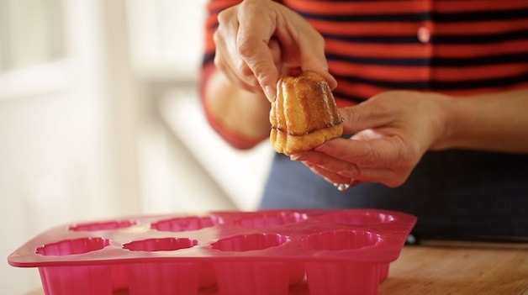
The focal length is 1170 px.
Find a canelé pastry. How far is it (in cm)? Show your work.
Pixel: (303, 113)
Endpoints: (293, 153), (314, 72)
Size in pixels = sqrt((314 - 293)^2 + (153 - 72)^2) = 84 px
Physical size ≈ 5.6 cm
Depth = focal length * physical size / size in pixels = 1170 * 5.6 / 84 = 78.0 cm
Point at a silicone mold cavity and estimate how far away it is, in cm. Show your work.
Pixel: (250, 242)
Endpoints: (212, 245), (287, 239)
Size in pixels = sqrt((287 - 212)^2 + (245 - 239)^2) = 75 px
Physical size ≈ 5.2 cm
Depth = focal length * physical size / size in pixels = 1170 * 5.2 / 75 = 81.1 cm
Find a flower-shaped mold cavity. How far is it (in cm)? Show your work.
Pixel: (359, 218)
Endpoints: (321, 218), (394, 218)
Size in pixels = 394 - 321 = 73 px
Physical size ≈ 5.4 cm
Depth = focal length * physical size / size in pixels = 1170 * 5.4 / 73 = 86.5 cm
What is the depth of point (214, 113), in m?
1.081
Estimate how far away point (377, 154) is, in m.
0.817
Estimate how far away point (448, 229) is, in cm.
97.9
